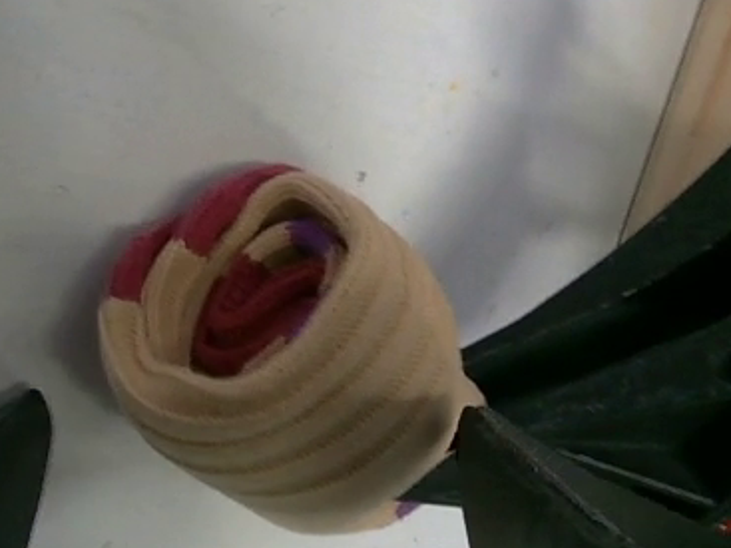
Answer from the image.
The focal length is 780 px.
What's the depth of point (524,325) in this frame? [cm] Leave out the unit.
18.7
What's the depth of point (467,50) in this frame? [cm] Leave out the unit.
22.7
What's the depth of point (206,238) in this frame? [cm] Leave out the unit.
15.0
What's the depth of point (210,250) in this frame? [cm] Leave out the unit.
15.1
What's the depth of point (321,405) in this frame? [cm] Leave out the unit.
13.9
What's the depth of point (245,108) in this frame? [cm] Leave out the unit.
16.6
